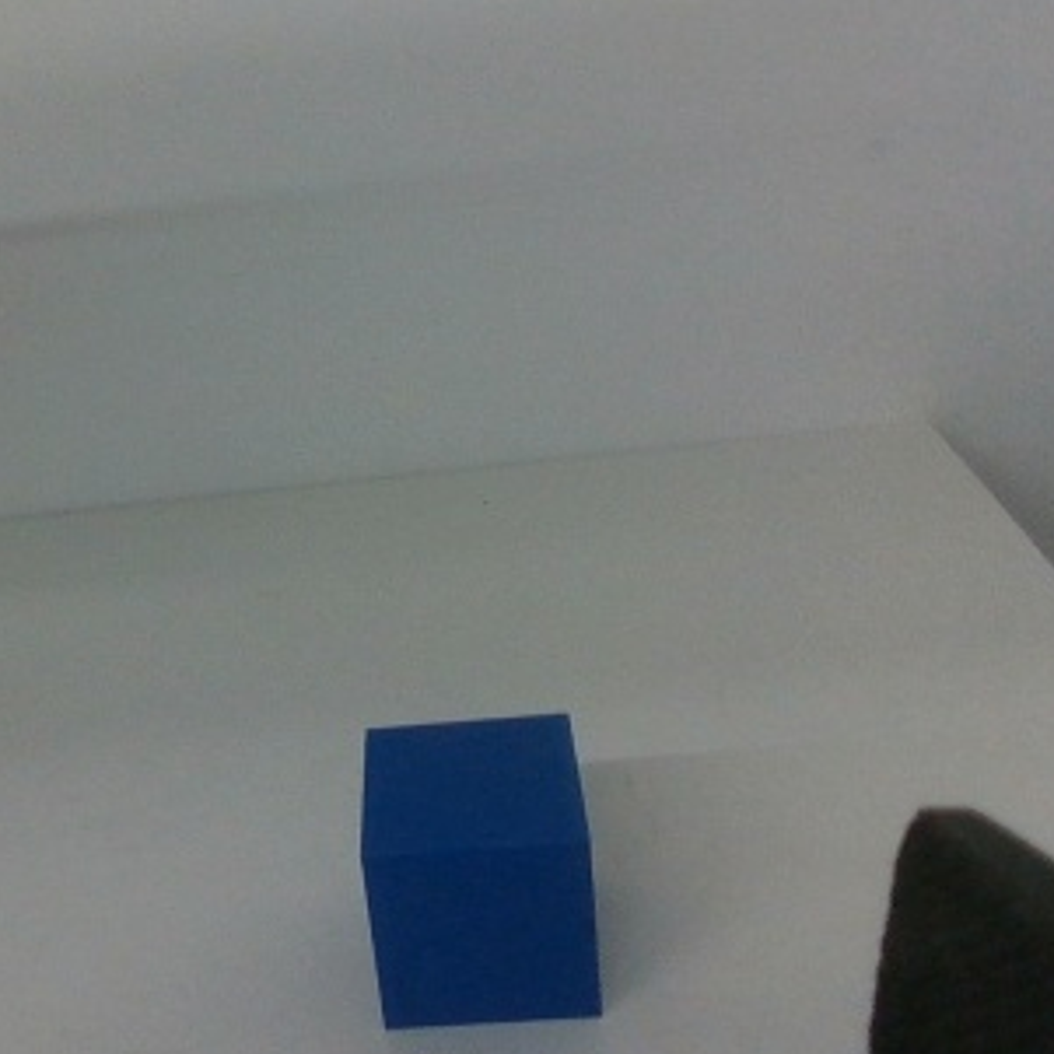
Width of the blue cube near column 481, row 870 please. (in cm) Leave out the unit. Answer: 4.8
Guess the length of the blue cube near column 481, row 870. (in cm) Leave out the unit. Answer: 6.7
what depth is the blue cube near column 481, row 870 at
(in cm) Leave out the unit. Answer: 33.9
